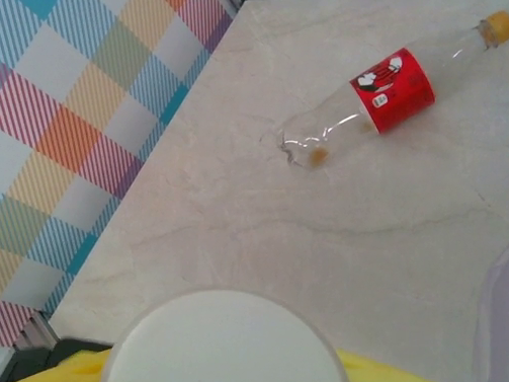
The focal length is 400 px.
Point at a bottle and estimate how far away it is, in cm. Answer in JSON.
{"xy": [374, 89], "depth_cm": 41.9}
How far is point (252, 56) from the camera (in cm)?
66.9
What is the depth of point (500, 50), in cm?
42.7
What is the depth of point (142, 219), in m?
0.670
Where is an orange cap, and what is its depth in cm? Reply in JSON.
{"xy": [501, 21], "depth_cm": 39.0}
